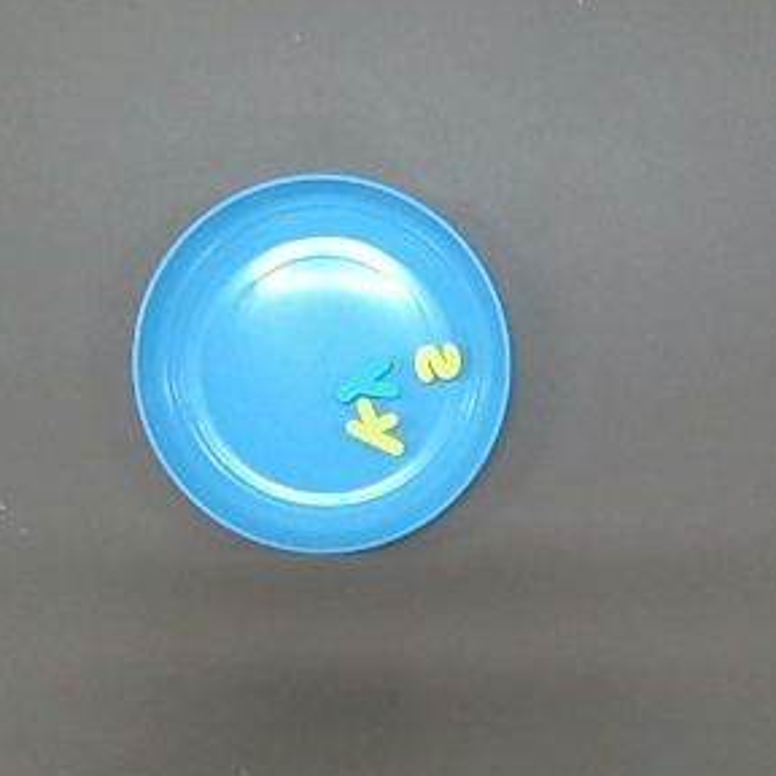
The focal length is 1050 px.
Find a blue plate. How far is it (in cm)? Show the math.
Location: (319, 354)
Edge pixels: (321, 176), (321, 551)
Size in the image = 551 - 176 = 375 px
Actual size ~ 19.6 cm
Depth = focal length * actual size / size in the image = 1050 * 19.6 / 375 = 54.9 cm
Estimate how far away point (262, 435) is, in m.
0.566
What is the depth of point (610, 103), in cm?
55.1
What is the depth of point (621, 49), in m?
0.548
